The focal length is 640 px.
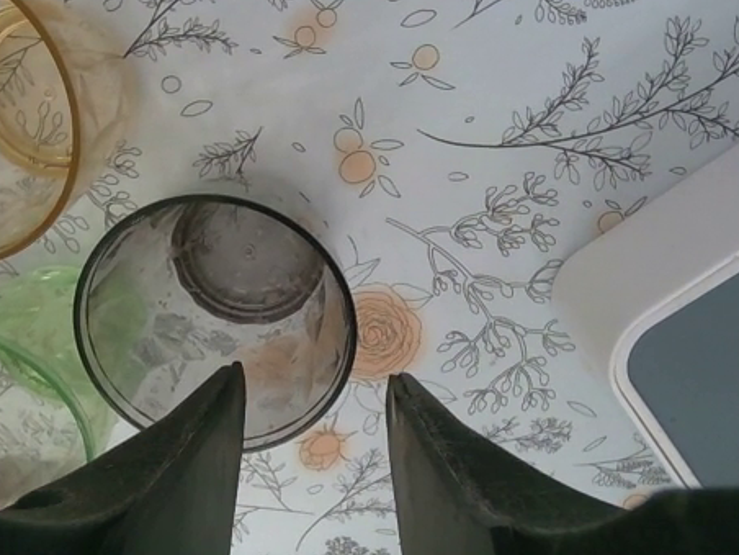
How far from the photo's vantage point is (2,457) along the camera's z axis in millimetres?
231

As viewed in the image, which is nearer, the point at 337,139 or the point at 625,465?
the point at 337,139

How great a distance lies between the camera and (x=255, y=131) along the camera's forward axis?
222 mm

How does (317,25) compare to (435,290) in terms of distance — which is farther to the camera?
(435,290)

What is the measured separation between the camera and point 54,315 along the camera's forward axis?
196 mm

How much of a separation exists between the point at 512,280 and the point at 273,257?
9.0cm

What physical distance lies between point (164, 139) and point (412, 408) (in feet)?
0.49

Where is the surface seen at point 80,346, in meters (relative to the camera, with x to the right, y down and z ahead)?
(-0.074, 0.018, 0.159)

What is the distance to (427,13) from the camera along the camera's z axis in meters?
0.21

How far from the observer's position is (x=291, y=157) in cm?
22.5

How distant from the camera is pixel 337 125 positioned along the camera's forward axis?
22.2 centimetres

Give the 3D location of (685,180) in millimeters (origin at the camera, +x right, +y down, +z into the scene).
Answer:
(110, -33, 233)

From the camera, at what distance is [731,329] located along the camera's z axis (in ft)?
0.63

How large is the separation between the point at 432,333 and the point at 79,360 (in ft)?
0.43

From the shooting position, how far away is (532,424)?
26.8 cm

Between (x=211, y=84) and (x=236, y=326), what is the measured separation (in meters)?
0.09
